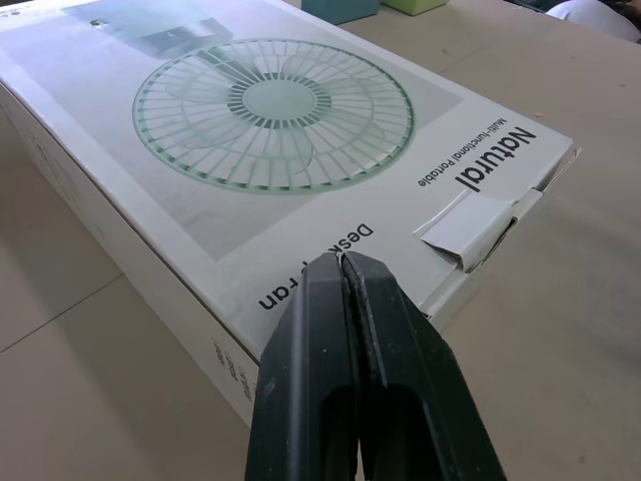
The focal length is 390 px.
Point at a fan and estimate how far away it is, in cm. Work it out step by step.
Pixel: (247, 115)
Edges: (134, 116), (412, 116)
Span in pixels = 412 - 134 = 278 px
Actual span ≈ 11.1 cm
Depth = focal length * actual span / span in pixels = 390 * 11.1 / 278 = 15.6 cm
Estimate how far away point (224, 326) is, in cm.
10.1
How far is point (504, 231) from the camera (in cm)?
13.7
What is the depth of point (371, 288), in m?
0.08
